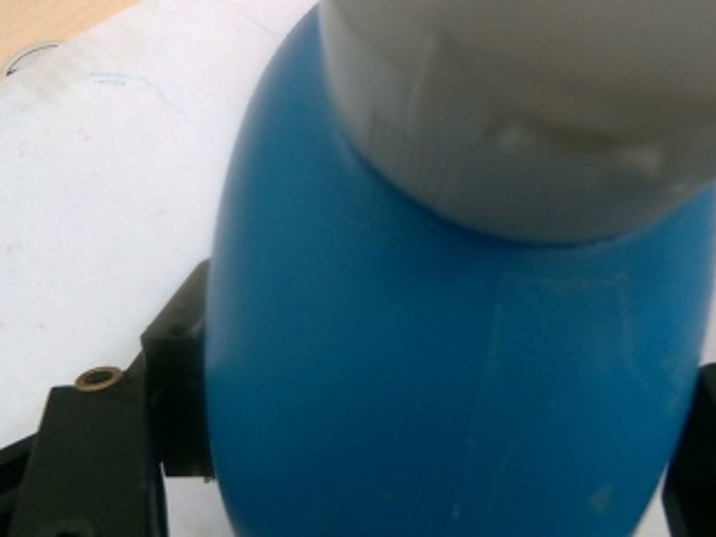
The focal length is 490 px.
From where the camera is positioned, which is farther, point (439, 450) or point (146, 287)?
point (146, 287)

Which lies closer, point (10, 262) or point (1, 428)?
point (1, 428)

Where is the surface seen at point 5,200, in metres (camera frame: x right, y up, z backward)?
(-0.168, 0.033, -0.224)

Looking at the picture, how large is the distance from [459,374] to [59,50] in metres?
0.302

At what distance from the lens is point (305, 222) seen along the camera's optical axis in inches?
2.54

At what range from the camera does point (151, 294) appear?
21.1cm

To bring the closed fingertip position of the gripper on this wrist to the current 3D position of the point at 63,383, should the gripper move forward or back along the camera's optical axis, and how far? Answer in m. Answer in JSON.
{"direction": "forward", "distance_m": 0.080}

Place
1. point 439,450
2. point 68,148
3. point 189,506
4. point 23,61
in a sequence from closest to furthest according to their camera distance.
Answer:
point 439,450, point 189,506, point 68,148, point 23,61

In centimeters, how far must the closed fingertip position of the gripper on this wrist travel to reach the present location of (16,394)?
16.8

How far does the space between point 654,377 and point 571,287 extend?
0.68 inches

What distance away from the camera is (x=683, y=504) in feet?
0.239

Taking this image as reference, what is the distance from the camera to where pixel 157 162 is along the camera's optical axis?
0.781 feet

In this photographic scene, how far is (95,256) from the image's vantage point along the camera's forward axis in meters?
0.216

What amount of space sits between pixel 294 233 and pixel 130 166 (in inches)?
8.09

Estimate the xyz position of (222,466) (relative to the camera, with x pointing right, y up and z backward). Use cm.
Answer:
(-2.0, -2.9, -7.0)

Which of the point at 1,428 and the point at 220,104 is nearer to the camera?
the point at 1,428

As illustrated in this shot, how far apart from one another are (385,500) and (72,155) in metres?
0.244

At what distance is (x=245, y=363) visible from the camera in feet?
0.216

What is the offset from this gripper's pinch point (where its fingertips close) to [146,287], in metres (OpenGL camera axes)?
(-0.099, -0.001, -0.098)

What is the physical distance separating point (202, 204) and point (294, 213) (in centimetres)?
17.9

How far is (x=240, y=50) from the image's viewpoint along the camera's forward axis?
270 millimetres

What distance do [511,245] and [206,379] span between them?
0.049 m

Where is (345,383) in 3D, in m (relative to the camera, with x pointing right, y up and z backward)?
(-0.002, -0.014, -0.061)

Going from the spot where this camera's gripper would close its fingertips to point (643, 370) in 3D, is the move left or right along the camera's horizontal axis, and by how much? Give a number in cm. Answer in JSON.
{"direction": "right", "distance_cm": 3.2}

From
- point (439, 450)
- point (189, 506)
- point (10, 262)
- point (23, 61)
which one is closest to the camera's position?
point (439, 450)

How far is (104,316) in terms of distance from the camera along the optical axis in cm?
20.5

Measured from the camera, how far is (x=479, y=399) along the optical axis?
60mm
